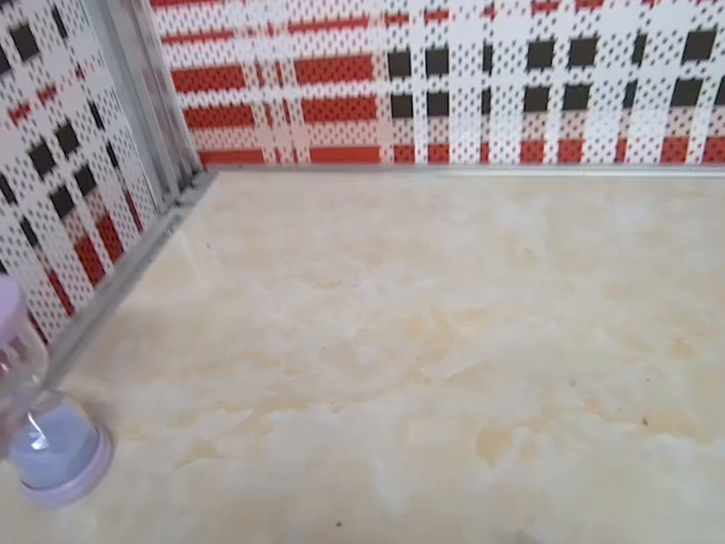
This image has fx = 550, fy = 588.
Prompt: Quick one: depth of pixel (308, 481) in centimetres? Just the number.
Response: 25.3

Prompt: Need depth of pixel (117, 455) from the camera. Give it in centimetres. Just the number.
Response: 27.5

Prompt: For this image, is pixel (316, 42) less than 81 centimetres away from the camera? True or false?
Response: true

